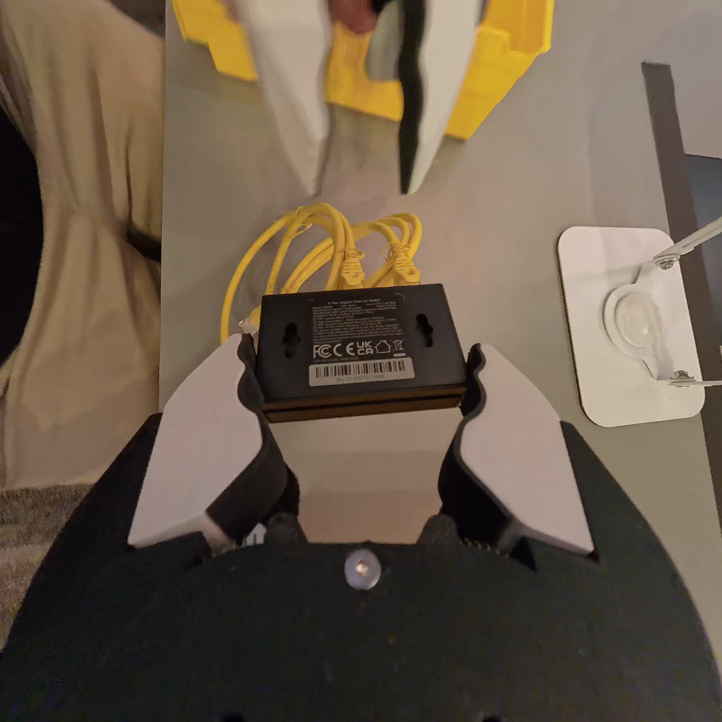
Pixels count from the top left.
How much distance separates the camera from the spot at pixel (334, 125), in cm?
31.1

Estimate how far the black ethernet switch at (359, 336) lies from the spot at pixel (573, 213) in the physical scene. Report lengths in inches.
14.8

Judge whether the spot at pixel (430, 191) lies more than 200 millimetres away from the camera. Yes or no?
Yes

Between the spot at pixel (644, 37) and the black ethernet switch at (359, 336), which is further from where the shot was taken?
spot at pixel (644, 37)

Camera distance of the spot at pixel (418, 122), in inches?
4.6

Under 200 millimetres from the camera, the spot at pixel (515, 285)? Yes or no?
No

